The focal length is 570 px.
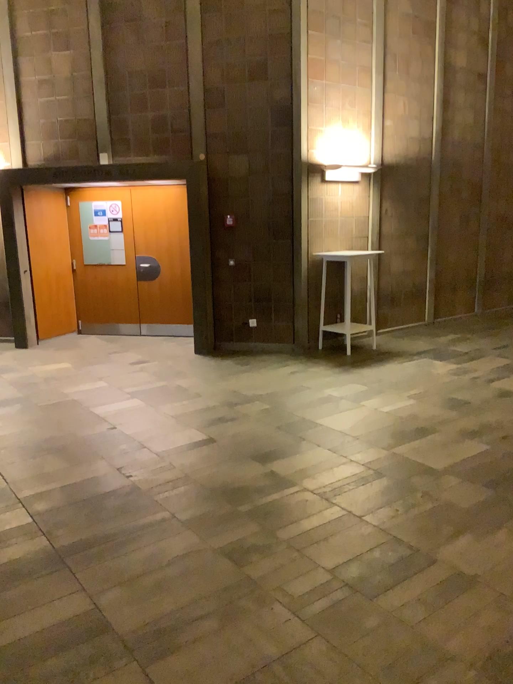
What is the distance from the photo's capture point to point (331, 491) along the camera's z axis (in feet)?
10.7

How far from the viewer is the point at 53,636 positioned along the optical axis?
2158mm

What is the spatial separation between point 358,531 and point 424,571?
1.36 ft

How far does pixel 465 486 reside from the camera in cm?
330

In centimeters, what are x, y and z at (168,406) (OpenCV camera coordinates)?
(-75, 61, 487)

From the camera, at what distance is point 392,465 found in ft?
11.8

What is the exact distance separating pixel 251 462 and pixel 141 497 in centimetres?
79

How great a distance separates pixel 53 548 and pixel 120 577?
45cm

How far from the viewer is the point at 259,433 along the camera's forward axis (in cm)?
425

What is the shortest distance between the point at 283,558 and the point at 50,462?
6.08 feet

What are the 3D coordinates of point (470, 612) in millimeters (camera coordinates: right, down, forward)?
(847, 1094, 2242)

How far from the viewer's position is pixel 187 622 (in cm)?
222

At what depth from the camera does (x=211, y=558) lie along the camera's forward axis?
2.63 m

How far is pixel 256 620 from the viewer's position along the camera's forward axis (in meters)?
2.23

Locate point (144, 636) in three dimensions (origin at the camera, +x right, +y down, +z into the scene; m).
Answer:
(-0.42, 1.14, 2.15)

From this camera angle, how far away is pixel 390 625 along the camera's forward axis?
218cm
